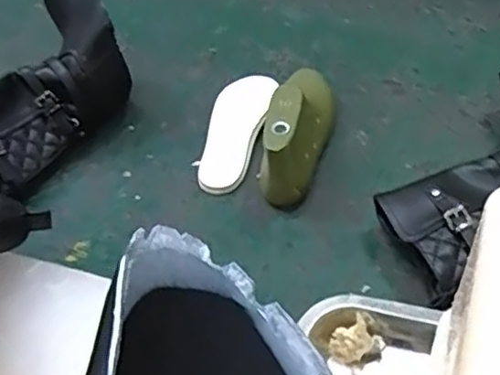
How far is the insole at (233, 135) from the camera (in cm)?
66.1
